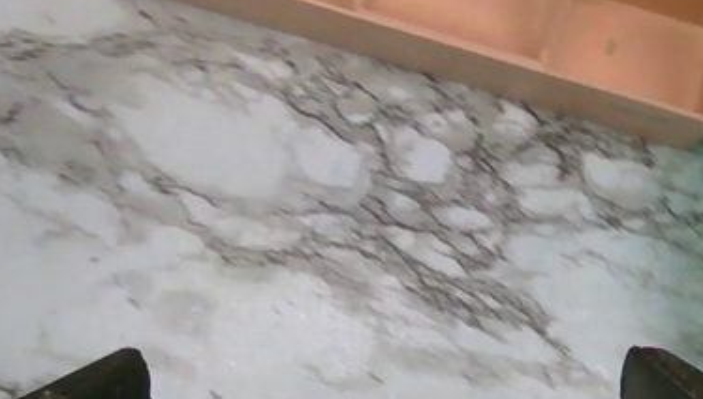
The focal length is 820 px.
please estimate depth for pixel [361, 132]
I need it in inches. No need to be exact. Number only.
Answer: 15
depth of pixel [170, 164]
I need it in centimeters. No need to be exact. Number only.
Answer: 38
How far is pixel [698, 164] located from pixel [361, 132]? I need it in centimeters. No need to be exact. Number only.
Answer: 16
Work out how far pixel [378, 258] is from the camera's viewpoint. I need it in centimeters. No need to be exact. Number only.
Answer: 37
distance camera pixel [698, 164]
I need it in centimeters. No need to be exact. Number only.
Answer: 37
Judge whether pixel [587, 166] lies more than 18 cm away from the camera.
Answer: yes
